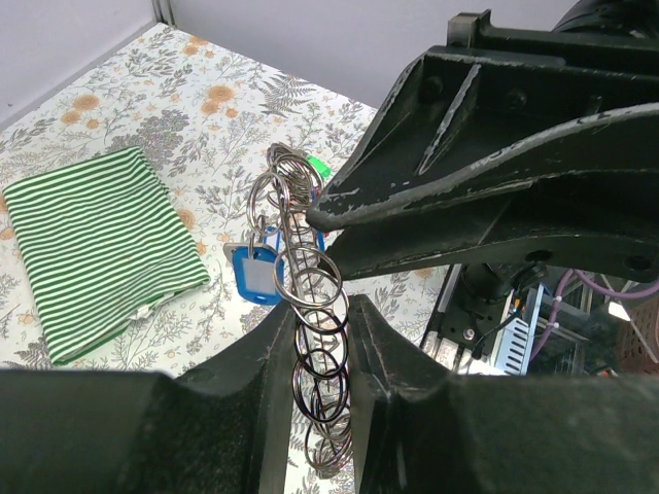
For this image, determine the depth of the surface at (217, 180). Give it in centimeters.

61 cm

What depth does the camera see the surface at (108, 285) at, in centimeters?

49 cm

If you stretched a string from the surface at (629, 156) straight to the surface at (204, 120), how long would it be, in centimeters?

66 cm

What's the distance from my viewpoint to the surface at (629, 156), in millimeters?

111 mm

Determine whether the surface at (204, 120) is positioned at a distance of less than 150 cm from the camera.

Yes

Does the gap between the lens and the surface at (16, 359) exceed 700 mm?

No

